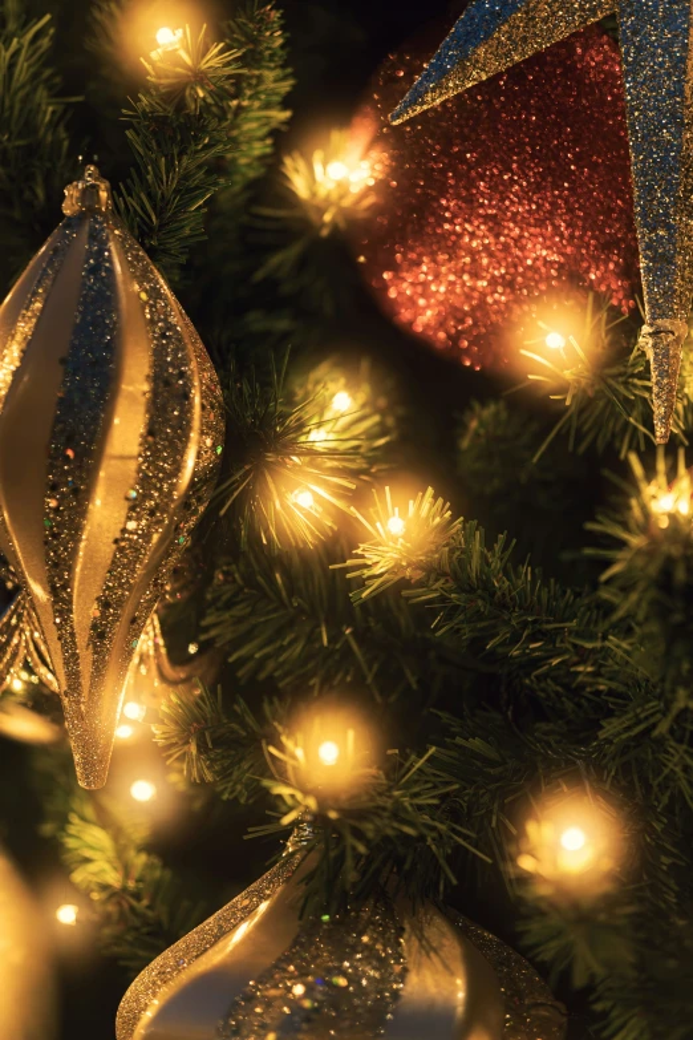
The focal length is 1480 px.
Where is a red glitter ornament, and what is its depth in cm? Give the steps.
Pixel: (502, 199)
Endpoints: (420, 332), (603, 32)
Size in pixels = sqrt((603 - 420)^2 + (332 - 32)^2) = 351 px
Physical size ≈ 8.0 cm
Distance = focal length * physical size / size in pixels = 1480 * 8.0 / 351 = 33.7 cm
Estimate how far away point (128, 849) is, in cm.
39.6
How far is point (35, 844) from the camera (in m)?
0.429
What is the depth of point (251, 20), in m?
0.340
